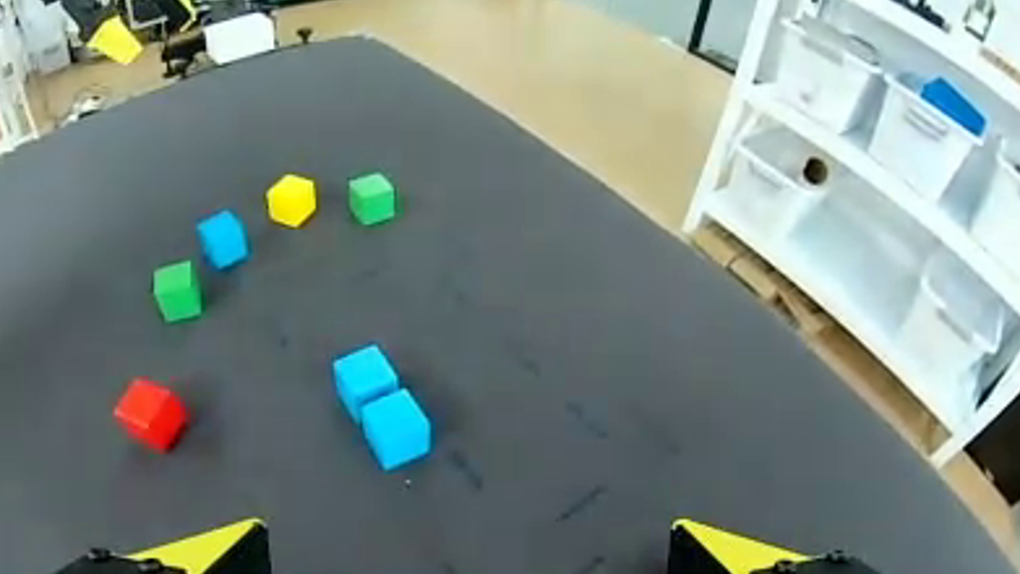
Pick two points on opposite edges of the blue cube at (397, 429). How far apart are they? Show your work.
Physical size ≈ 4.0 cm
Edge pixels: (382, 397), (413, 460)
Size in the image = √((413 − 382)² + (460 − 397)²) = 70 px
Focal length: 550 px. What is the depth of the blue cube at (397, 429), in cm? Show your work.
Depth = focal length × physical size ÷ size in the image = 550 × 4.0 ÷ 70 = 31.4 cm
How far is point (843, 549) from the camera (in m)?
0.295
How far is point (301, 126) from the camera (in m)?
0.565
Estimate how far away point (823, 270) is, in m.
1.402
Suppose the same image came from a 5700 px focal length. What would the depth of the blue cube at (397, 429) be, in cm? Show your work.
Depth = focal length × physical size ÷ size in the image = 5700 × 4.0 ÷ 70 = 325.7 cm
